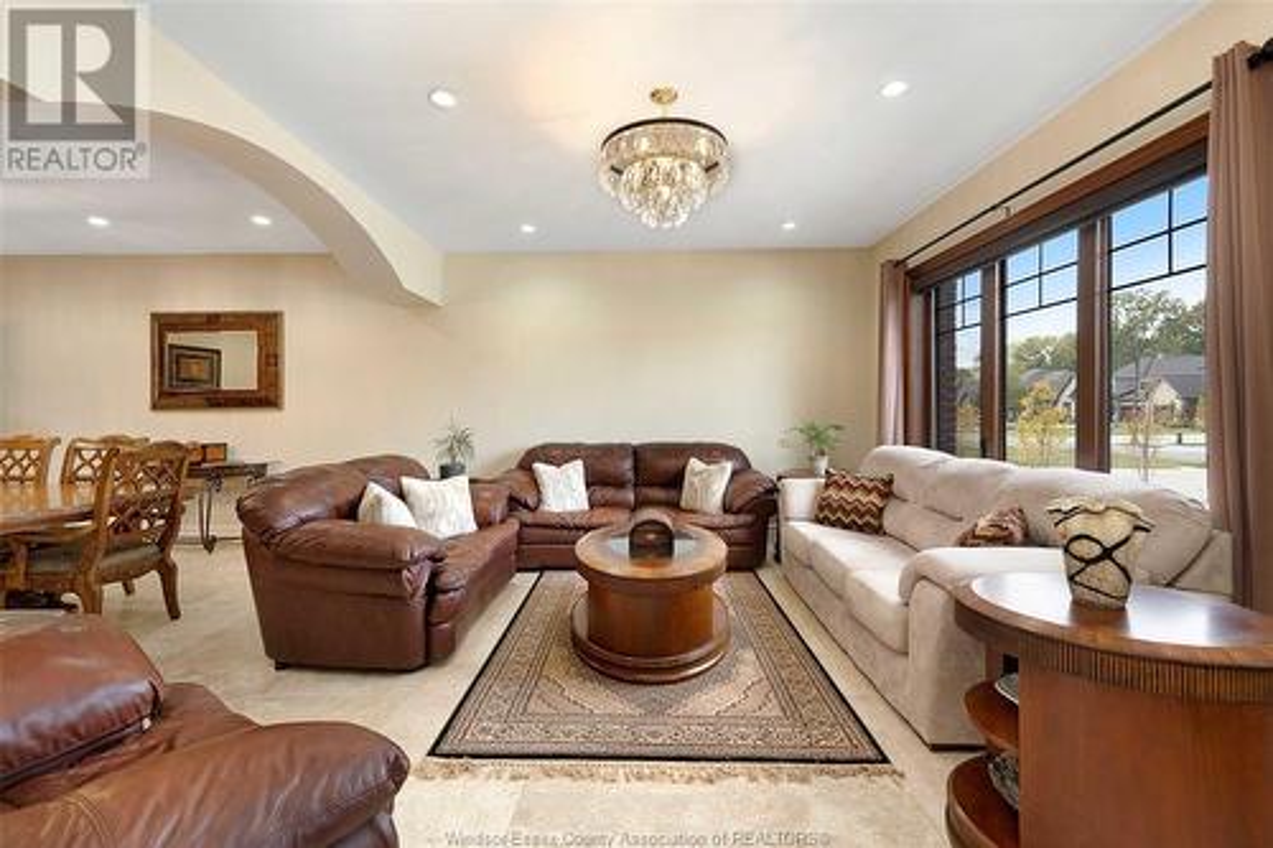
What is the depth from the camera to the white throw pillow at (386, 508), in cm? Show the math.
Edges: (357, 518), (414, 518)
Real size parallel to the image plane ≈ 31.6 cm
Apparent size = 414 − 357 = 57 px
Focal length ≈ 540 px
Distance = focal length × real size / apparent size = 540 × 31.6 / 57 = 299.4 cm
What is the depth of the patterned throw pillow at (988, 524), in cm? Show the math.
Edges: (956, 538), (1029, 536)
Real size parallel to the image plane ≈ 30.7 cm
Apparent size = √((1029 − 956)² + (538 − 536)²) = 73 px
Distance = focal length × real size / apparent size = 540 × 30.7 / 73 = 227.1 cm
